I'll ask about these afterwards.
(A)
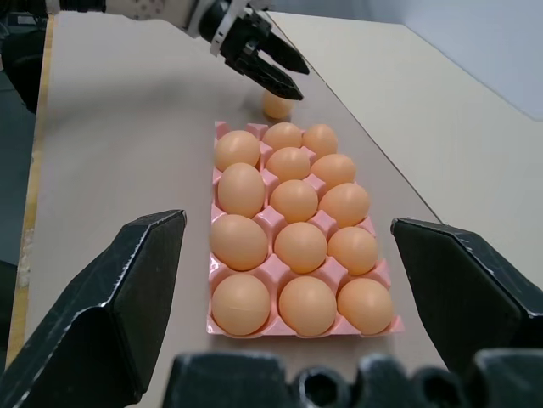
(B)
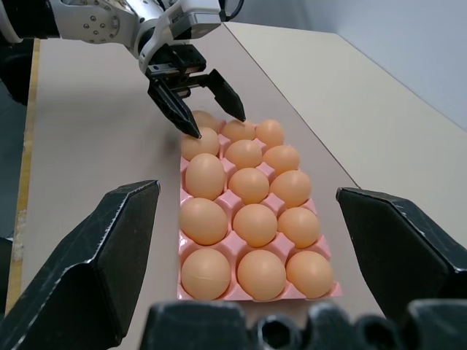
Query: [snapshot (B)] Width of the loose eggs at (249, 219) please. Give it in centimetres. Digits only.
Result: 3.9
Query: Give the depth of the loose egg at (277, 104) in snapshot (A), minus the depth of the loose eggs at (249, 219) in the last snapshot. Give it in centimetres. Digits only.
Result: 15.5
